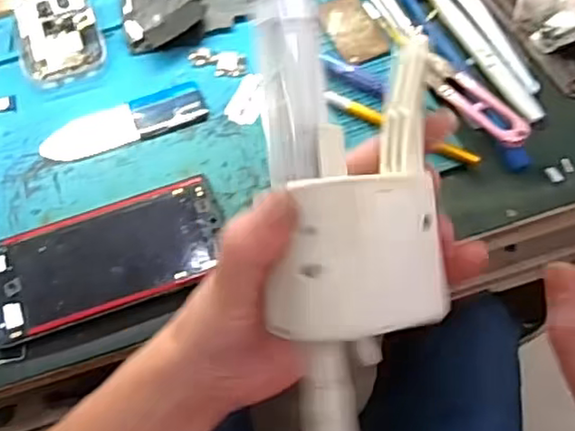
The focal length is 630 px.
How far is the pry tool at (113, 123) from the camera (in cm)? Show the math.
Edge pixels: (38, 153), (204, 100)
Physical span across the line of sight ≈ 12.7 cm
Span in the image = √((204 - 38)² + (153 - 100)²) = 174 px
Depth = focal length × physical span / span in the image = 630 × 12.7 / 174 = 46.0 cm
